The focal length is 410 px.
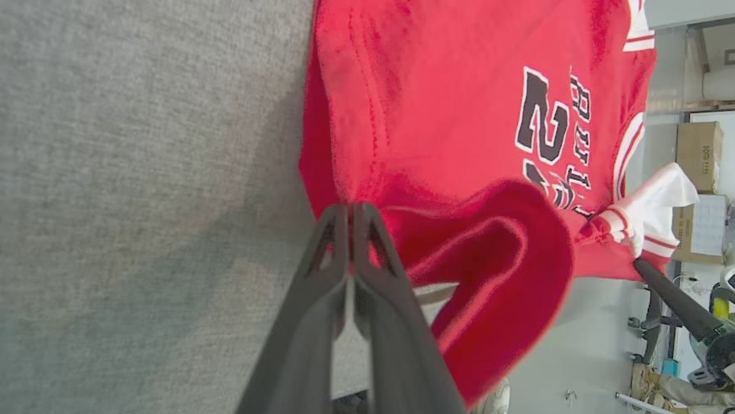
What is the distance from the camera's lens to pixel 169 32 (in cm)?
10.1

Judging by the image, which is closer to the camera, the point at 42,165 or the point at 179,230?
the point at 42,165

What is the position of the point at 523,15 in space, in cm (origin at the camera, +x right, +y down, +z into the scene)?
(8.1, -10.0, 21.8)

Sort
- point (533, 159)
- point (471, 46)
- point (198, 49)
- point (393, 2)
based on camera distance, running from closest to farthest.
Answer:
1. point (198, 49)
2. point (393, 2)
3. point (471, 46)
4. point (533, 159)

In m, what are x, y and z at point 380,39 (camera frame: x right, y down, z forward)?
(0.005, -0.064, 0.155)

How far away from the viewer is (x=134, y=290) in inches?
4.25

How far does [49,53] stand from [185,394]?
103 millimetres

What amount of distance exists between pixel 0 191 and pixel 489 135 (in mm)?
208

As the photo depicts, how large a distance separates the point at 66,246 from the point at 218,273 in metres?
0.04

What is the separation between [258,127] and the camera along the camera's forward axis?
0.12 m

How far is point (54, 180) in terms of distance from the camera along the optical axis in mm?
89

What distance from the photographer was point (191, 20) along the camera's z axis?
0.10 meters

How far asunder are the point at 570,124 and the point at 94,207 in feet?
1.00

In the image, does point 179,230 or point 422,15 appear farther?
point 422,15

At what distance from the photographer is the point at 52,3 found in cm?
8.2

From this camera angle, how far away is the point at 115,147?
97mm

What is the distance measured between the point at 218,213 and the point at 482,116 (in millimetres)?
150

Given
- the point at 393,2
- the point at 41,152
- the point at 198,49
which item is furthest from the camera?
the point at 393,2

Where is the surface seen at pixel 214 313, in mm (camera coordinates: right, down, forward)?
(-48, 34, 128)

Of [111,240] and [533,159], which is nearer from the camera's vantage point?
[111,240]

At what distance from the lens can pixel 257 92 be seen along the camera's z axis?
0.12 meters

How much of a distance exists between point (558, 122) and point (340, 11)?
20.9cm

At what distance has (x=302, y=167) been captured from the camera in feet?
0.46
